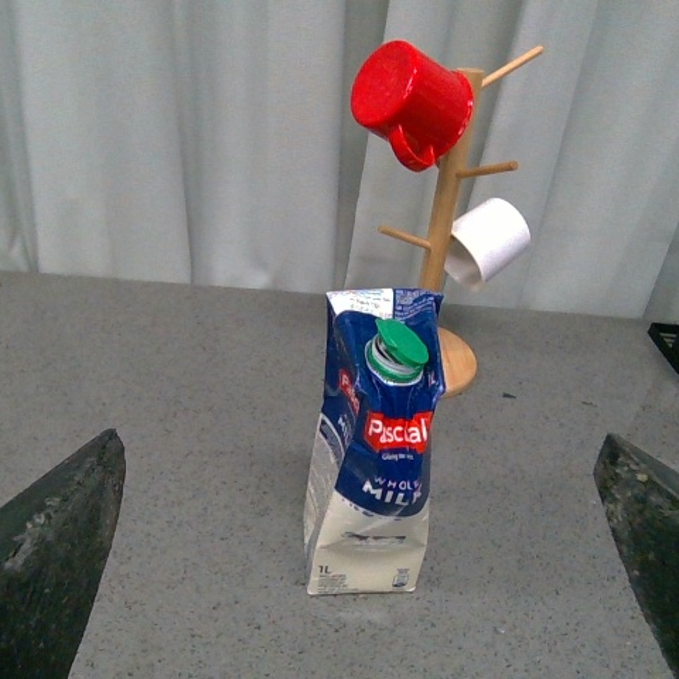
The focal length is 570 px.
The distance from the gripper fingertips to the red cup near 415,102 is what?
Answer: About 369 mm.
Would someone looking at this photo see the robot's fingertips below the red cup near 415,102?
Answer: Yes.
